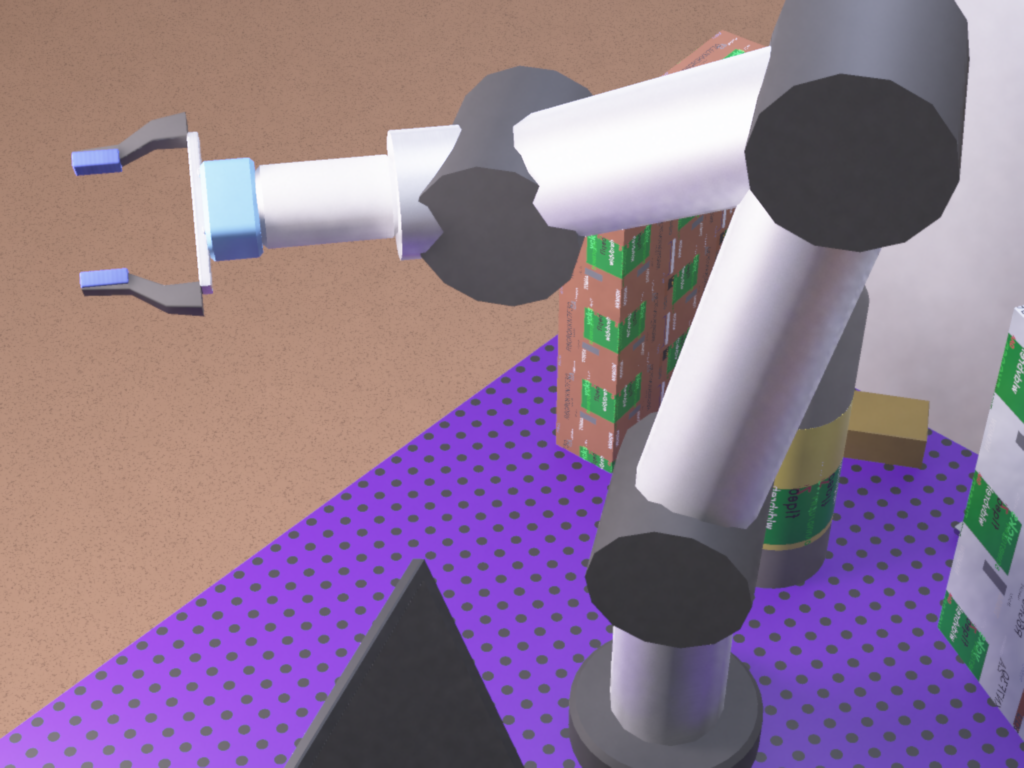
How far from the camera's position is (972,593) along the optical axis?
3.916ft

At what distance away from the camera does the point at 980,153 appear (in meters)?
1.679

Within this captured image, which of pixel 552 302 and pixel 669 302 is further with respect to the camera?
pixel 552 302

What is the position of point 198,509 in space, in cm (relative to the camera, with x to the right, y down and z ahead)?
(-41.2, 16.5, 237.4)

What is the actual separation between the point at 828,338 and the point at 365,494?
1.725 feet

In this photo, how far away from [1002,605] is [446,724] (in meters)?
0.377

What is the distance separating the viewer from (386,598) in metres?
1.272

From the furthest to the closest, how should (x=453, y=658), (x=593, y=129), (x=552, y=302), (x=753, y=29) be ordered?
1. (x=753, y=29)
2. (x=552, y=302)
3. (x=453, y=658)
4. (x=593, y=129)

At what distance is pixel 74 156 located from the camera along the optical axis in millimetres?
1009

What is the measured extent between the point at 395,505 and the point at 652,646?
12.63 inches

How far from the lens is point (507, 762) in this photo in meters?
1.098

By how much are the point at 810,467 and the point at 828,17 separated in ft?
1.463

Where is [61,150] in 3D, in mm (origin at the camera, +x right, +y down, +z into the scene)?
(-743, -385, 2984)

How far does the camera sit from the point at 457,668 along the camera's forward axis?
105.1 cm

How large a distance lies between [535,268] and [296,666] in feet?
1.229

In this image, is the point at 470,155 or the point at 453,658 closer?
the point at 470,155

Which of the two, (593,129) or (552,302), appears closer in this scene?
(593,129)

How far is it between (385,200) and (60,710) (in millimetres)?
439

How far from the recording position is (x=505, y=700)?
120.6cm

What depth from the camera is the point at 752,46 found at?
1.302m

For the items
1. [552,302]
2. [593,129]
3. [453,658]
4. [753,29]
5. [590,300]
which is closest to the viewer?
[593,129]

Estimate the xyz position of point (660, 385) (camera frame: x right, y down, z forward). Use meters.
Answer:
(0.112, 0.001, 1.368)

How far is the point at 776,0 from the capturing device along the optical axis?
3343mm
